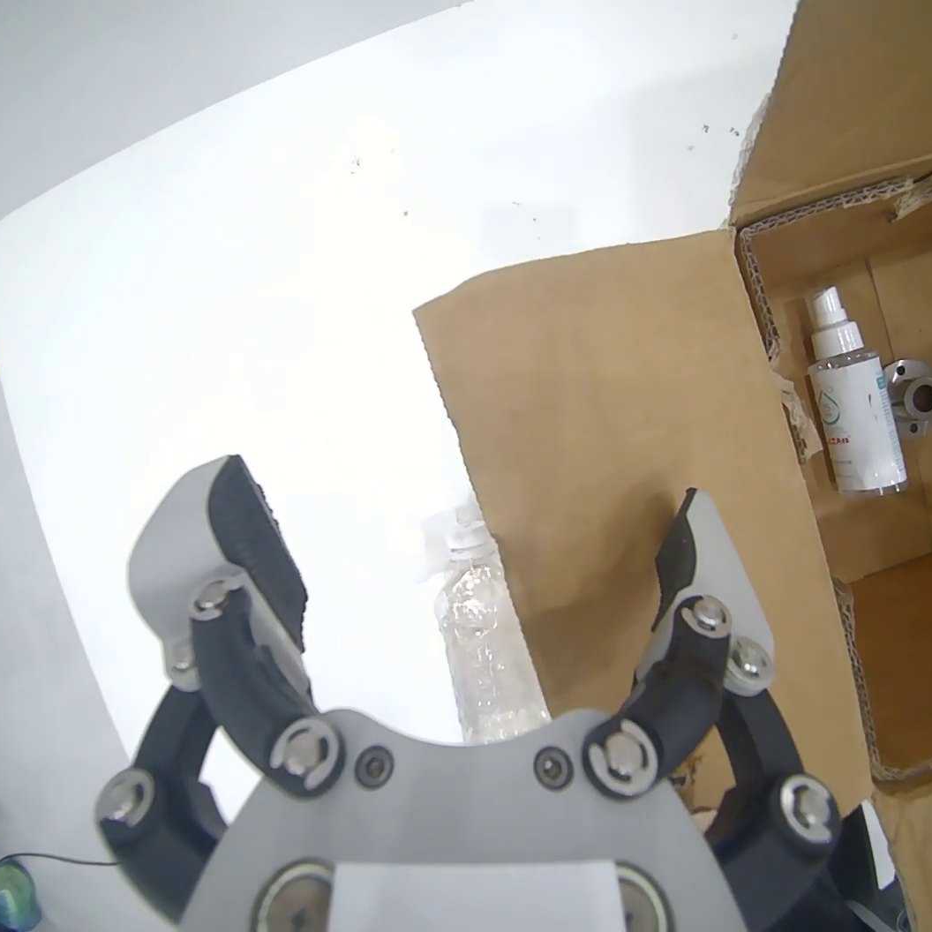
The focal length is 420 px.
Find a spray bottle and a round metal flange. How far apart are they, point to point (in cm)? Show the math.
Spray bottle: at (854, 417), depth: about 26.0 cm
Round metal flange: at (915, 398), depth: about 27.0 cm
Difference across the image: about 6.1 cm
Depth difference = 27.0 - 26.0 = 1.0 cm
Total distance = sqrt(difference across the image^2 + depth difference^2) = sqrt(6.1^2 + 1.0^2) = 6.2 cm
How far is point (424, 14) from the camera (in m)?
0.306
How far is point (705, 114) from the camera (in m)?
0.284
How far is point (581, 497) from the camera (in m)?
0.134
